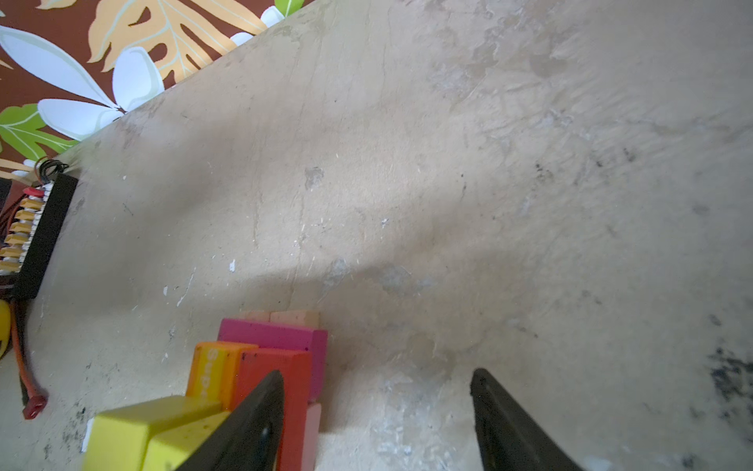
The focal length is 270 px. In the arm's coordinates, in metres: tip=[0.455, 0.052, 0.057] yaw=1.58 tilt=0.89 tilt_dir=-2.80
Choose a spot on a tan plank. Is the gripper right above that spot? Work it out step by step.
Tan plank: at (293, 317)
Spot straight below the gripper: (405, 372)
Error right in the image ≈ -0.059 m
Error up in the image ≈ 0.026 m
Image right, in the arm's axes = (cos(yaw), sin(yaw)) = (cos(1.58), sin(1.58)) = (-0.009, 1.000)
Image up, in the arm's axes = (-sin(yaw), cos(yaw)) = (-1.000, -0.009)
Move = error right × image right + error up × image up = -0.059 × (-0.009, 1.000) + 0.026 × (-1.000, -0.009) = (-0.025, -0.059) m
Goal = tip + move = (0.455, 0.052) + (-0.025, -0.059) = (0.430, -0.007) m
Distance to move = √((-0.025)² + (-0.059)²) = 0.064 m
Lined up (within 0.02 m)? 0.064 ≥ 0.02, so no
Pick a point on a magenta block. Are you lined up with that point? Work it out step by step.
Magenta block: at (277, 336)
Spot straight below the gripper: (405, 372)
Error right in the image ≈ -0.056 m
Error up in the image ≈ 0.017 m
Image right, in the arm's axes = (cos(yaw), sin(yaw)) = (cos(1.58), sin(1.58)) = (-0.009, 1.000)
Image up, in the arm's axes = (-sin(yaw), cos(yaw)) = (-1.000, -0.009)
Move = error right × image right + error up × image up = -0.056 × (-0.009, 1.000) + 0.017 × (-1.000, -0.009) = (-0.016, -0.056) m
Goal = tip + move = (0.455, 0.052) + (-0.016, -0.056) = (0.439, -0.004) m
Distance to move = √((-0.016)² + (-0.056)²) = 0.058 m
Lined up (within 0.02 m)? 0.058 ≥ 0.02, so no
